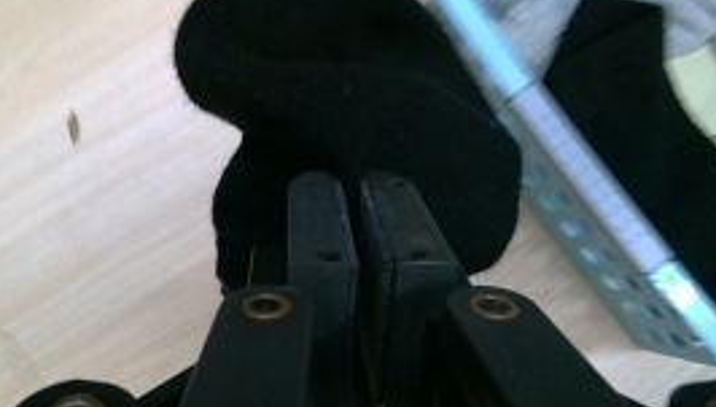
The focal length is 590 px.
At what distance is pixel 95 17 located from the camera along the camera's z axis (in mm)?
290

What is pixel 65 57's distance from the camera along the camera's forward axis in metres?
0.285

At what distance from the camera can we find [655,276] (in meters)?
0.215

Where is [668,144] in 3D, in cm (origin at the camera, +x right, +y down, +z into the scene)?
(14.7, -2.8, 29.2)

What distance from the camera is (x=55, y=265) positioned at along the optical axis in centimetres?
26.9

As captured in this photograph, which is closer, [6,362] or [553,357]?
[553,357]

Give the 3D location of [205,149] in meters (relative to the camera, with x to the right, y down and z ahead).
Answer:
(-0.076, -0.027, 0.286)

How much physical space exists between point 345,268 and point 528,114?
154 millimetres

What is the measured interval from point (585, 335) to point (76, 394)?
27.6cm

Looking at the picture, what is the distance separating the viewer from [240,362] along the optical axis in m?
0.064

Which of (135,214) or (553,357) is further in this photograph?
(135,214)

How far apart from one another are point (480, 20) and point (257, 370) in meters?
0.188

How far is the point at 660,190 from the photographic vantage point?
0.282 metres

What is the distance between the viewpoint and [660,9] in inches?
10.59

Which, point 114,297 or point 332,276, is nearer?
point 332,276

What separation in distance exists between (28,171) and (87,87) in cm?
5.1

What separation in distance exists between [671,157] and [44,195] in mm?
303

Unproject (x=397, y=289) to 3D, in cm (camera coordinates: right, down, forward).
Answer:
(0.5, 1.3, 8.5)

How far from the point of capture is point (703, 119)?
309 mm

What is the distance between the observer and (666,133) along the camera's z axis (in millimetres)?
278
